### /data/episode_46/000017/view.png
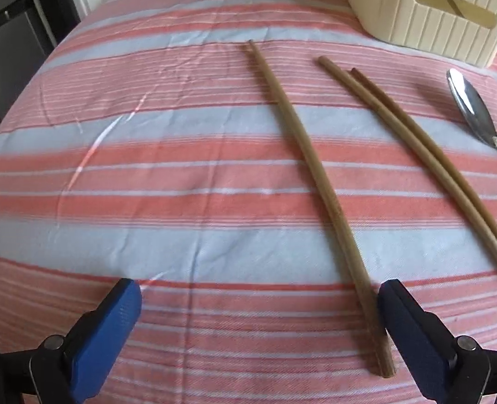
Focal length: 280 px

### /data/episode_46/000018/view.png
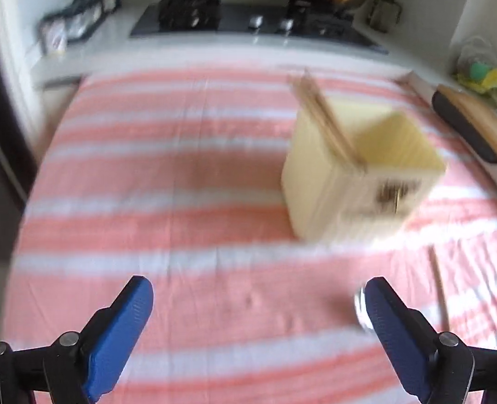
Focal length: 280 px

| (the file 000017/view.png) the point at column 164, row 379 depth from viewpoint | 3.6 in |
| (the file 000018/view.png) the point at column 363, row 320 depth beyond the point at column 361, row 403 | 2.0 in |
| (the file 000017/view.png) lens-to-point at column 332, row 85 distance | 6.8 in |
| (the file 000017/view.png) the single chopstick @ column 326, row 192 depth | 5.2 in |
